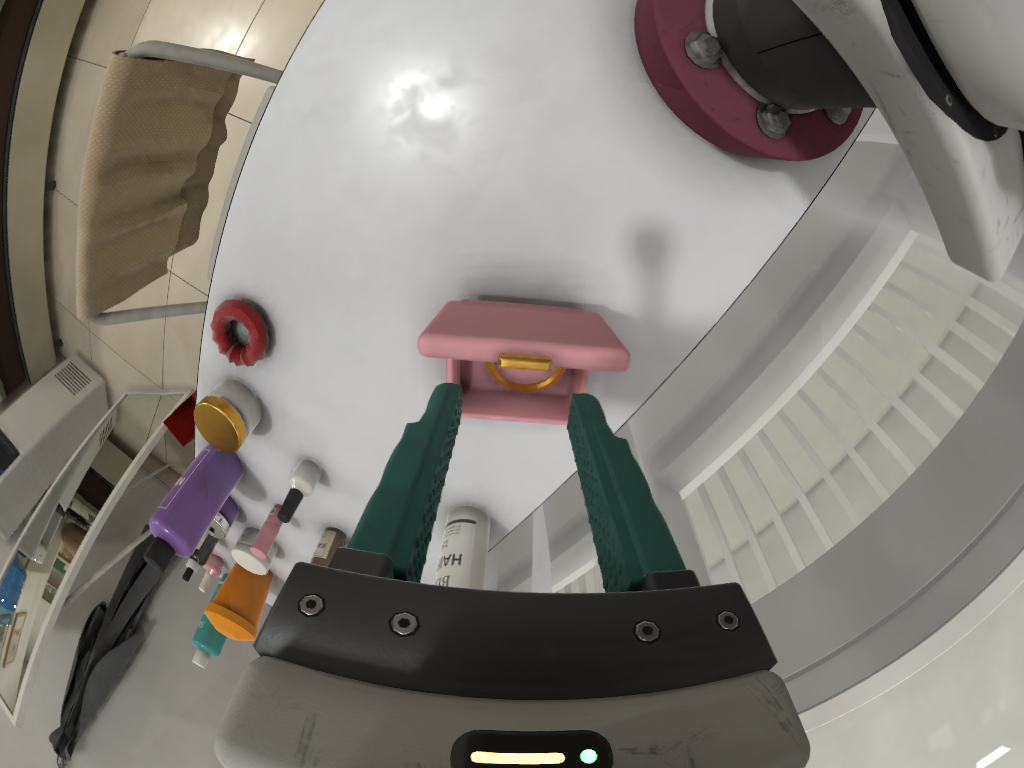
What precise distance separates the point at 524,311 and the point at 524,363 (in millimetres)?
67

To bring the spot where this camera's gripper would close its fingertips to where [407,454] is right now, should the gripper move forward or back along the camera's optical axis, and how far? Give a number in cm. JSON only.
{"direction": "back", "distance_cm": 5.8}

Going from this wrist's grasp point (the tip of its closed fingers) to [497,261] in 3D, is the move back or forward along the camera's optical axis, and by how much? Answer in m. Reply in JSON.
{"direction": "forward", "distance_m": 0.106}

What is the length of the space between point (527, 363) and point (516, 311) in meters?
0.065

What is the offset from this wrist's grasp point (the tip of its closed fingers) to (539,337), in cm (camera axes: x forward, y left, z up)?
(1.4, -1.1, 3.1)

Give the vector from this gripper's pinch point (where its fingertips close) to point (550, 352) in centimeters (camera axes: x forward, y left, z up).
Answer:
(0.7, -1.6, 2.3)

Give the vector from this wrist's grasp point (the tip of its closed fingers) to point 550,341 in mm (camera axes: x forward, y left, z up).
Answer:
(10, -16, 29)

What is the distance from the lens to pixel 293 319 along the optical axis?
0.299 m

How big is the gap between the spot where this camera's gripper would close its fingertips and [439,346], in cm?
4.4

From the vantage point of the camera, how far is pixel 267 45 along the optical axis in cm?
65.5

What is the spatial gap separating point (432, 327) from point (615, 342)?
0.288 feet

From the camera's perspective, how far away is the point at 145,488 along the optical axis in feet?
4.477

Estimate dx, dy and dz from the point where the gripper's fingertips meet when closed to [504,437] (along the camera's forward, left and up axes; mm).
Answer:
(189, 8, -39)

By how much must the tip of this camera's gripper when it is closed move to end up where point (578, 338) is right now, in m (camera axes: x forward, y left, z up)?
(0.018, -0.030, 0.031)

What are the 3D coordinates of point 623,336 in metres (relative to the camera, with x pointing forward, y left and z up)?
(0.301, -0.088, 0.037)

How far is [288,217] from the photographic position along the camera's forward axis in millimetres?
254

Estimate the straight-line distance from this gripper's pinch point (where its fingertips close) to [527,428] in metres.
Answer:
0.186

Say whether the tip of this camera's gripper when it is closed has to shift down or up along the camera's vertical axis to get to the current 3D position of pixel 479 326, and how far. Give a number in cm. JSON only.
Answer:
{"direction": "up", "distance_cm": 3.7}

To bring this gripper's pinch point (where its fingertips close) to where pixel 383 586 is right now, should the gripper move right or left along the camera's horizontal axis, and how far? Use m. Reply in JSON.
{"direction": "left", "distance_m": 0.022}

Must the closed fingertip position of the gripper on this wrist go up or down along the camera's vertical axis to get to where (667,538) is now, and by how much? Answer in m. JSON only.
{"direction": "down", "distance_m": 0.027}
